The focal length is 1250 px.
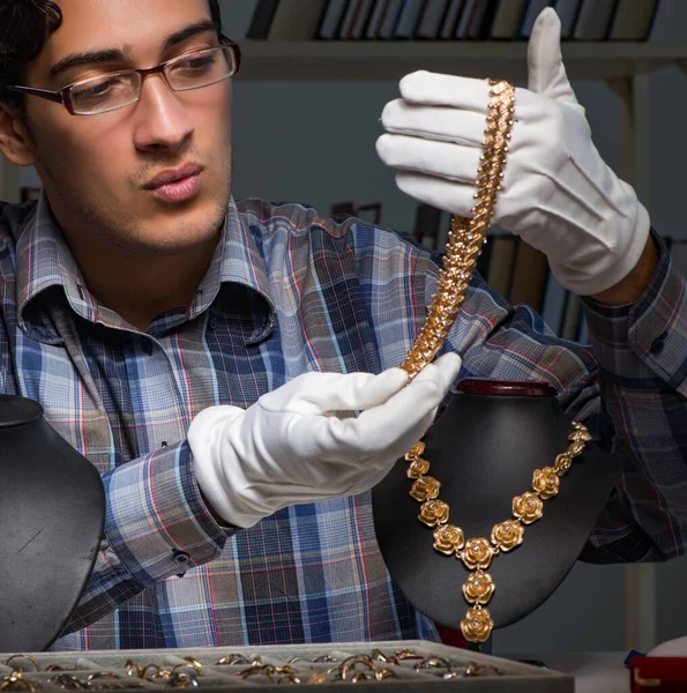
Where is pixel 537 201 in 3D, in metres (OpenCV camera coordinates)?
(0.19, -0.14, 1.21)

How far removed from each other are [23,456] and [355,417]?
316 millimetres

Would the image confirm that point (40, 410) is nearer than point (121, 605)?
Yes

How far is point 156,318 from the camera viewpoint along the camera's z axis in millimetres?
1668

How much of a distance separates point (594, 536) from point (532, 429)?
0.80ft

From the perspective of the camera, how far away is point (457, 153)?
1176mm

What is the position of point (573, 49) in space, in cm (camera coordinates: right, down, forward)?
(43, -56, 234)

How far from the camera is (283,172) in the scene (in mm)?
2842

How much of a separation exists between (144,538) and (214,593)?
0.27 meters

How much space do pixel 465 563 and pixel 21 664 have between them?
1.69 ft

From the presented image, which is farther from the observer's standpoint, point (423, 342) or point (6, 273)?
point (6, 273)

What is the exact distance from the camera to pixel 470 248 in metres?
1.21

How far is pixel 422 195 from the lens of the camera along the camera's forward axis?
47.3 inches

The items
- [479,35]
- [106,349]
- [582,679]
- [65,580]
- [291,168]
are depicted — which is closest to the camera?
[65,580]

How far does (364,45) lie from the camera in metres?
2.32

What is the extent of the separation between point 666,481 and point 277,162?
1.62 m

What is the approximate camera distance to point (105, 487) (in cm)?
135

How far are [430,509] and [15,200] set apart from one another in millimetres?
1448

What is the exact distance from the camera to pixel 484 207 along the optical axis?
1189mm

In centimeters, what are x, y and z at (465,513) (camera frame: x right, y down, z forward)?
(13, 18, 132)

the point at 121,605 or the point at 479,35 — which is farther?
the point at 479,35

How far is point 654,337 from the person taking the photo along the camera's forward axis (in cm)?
136

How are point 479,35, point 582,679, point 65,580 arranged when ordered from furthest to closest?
point 479,35
point 582,679
point 65,580
